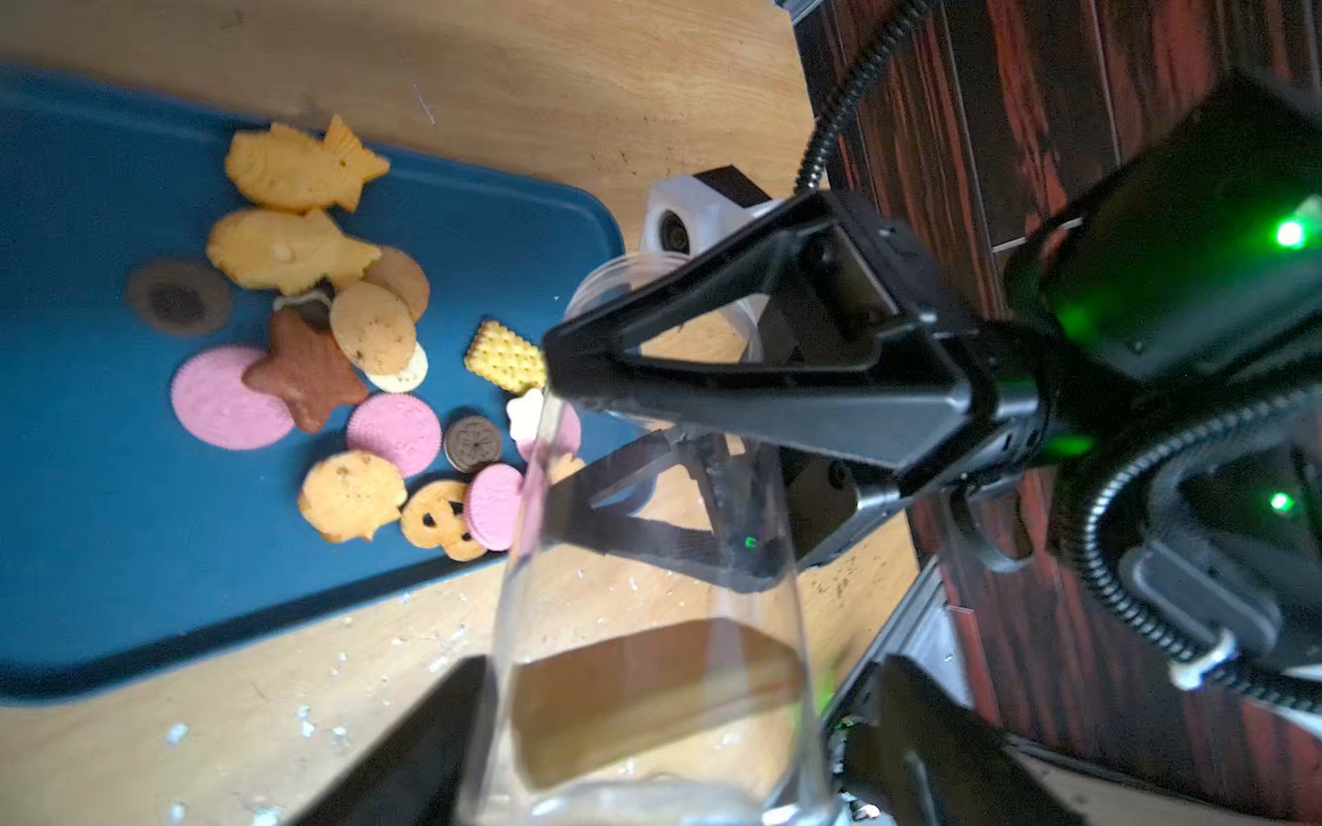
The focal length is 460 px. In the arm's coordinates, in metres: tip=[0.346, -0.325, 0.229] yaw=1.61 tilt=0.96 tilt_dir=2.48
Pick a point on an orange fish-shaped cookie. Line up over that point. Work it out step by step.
Orange fish-shaped cookie: at (296, 173)
Spot straight below the gripper: (678, 679)
Error right in the picture ≈ -0.073 m
Error up in the picture ≈ 0.181 m
Picture right, in the arm's axes = (cos(yaw), sin(yaw)) = (cos(1.61), sin(1.61)) = (-0.039, 0.999)
Picture up, in the arm's axes = (-sin(yaw), cos(yaw)) = (-0.999, -0.039)
Move = error right * picture right + error up * picture up = -0.073 * (-0.039, 0.999) + 0.181 * (-0.999, -0.039) = (-0.178, -0.080) m
New position = tip + move = (0.346, -0.325) + (-0.178, -0.080) = (0.168, -0.405) m
Length of the move = sqrt((-0.178)^2 + (-0.080)^2) = 0.195 m
Lined up before moving (within 0.02 m)? 0.195 >= 0.02, so no
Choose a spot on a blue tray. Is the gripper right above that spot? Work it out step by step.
Blue tray: at (162, 555)
Spot straight below the gripper: (678, 679)
Error right in the picture ≈ -0.093 m
Error up in the picture ≈ 0.019 m
Picture right, in the arm's axes = (cos(yaw), sin(yaw)) = (cos(1.61), sin(1.61)) = (-0.039, 0.999)
Picture up, in the arm's axes = (-sin(yaw), cos(yaw)) = (-0.999, -0.039)
Move = error right * picture right + error up * picture up = -0.093 * (-0.039, 0.999) + 0.019 * (-0.999, -0.039) = (-0.015, -0.094) m
New position = tip + move = (0.346, -0.325) + (-0.015, -0.094) = (0.331, -0.419) m
Length of the move = sqrt((-0.015)^2 + (-0.094)^2) = 0.095 m
Lined up (within 0.02 m)? 0.095 >= 0.02, so no
